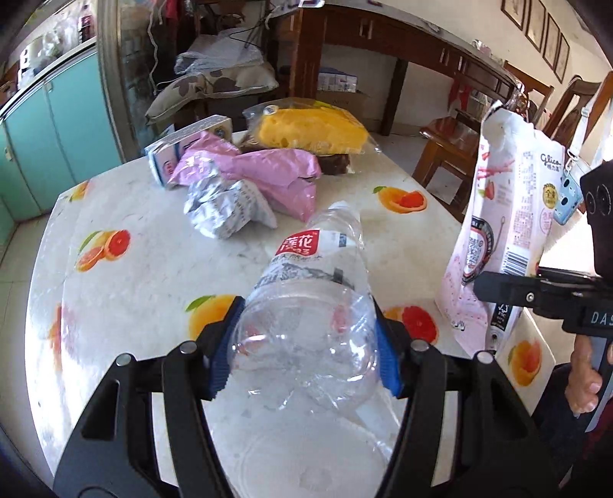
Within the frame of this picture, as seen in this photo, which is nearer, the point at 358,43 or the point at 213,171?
the point at 213,171

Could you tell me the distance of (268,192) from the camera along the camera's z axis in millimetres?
220

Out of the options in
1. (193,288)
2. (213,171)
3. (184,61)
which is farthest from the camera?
(184,61)

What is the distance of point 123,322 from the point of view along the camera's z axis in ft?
0.458

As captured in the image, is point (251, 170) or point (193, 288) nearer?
point (193, 288)

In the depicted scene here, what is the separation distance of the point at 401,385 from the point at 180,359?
0.075 m

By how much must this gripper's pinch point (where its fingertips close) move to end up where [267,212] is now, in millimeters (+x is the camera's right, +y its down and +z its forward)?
(-33, -60, 73)

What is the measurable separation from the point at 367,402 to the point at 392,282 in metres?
0.104

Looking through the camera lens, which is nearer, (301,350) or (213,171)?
(301,350)

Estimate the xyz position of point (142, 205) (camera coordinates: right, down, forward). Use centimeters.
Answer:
(-18.8, -4.0, 22.4)

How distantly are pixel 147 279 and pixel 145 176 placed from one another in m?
0.173

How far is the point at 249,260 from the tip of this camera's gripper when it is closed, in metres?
0.081

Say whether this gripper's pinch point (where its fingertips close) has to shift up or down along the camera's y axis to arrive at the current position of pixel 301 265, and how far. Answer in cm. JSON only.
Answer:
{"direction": "up", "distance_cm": 2.3}

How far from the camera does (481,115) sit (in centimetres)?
118.8

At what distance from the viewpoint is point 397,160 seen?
134.0 cm

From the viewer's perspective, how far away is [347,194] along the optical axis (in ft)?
0.872

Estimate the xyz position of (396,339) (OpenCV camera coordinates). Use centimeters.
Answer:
(3.6, 3.9, 8.1)

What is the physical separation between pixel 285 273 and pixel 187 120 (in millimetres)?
937

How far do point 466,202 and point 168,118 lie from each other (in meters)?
1.398

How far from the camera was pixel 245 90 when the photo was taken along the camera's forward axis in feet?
2.250

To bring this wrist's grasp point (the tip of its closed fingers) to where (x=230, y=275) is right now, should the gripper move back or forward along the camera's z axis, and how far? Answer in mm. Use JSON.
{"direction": "forward", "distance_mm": 52}

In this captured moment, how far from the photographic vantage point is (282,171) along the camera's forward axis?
0.729ft

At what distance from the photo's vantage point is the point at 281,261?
0.387 feet

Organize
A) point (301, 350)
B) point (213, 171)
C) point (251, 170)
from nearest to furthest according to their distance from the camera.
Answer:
1. point (301, 350)
2. point (213, 171)
3. point (251, 170)

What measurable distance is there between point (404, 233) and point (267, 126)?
0.618 ft

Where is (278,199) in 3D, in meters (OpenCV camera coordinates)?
(-0.025, -0.040, 0.223)

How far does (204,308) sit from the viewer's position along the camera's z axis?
0.528 feet
